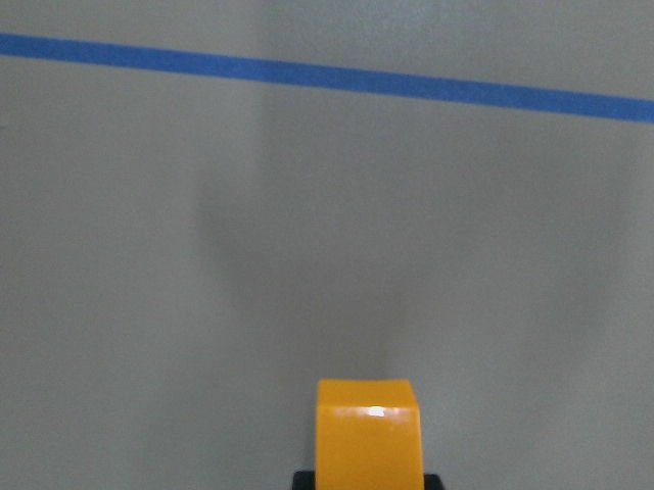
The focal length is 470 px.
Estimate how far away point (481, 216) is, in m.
0.220
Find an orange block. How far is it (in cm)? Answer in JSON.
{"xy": [369, 448], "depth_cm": 14.8}
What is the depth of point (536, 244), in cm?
22.0
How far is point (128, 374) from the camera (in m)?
0.235
